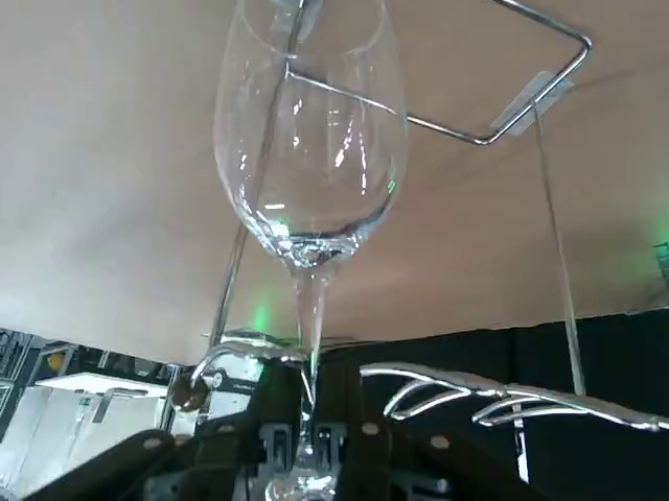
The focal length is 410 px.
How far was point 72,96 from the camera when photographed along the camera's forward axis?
0.362 m

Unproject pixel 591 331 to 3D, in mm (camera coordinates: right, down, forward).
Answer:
(498, 151, 788)

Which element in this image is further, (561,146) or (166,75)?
(561,146)

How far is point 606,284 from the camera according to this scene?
0.620 meters

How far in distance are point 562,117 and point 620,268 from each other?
0.344 m

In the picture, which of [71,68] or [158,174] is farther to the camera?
[158,174]

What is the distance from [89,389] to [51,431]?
526mm

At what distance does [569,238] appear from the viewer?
508mm

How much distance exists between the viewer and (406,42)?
0.289 m

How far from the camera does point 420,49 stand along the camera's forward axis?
0.293 meters

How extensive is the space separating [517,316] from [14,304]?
1.187 meters

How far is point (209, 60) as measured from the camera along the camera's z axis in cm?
31.6

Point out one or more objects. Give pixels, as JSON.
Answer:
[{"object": "clear glass goblet", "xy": [309, 136]}]

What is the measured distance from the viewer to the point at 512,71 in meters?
0.302

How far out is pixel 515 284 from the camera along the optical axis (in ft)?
2.120

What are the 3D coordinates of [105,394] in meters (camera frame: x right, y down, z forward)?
(-1.797, 1.077, 3.096)

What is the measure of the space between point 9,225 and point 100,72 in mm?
417

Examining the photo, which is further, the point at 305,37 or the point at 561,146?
the point at 561,146
